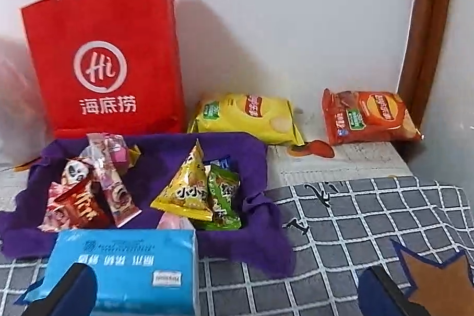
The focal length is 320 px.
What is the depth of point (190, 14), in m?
0.501
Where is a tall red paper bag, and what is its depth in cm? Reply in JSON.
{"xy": [104, 46], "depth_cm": 40.6}
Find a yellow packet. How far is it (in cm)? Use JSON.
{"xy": [185, 195], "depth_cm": 35.7}
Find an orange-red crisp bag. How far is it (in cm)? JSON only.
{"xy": [356, 117], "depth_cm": 53.6}
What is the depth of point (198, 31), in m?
0.521
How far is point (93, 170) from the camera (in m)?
0.391
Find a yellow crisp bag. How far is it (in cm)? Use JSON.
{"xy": [263, 117], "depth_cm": 53.0}
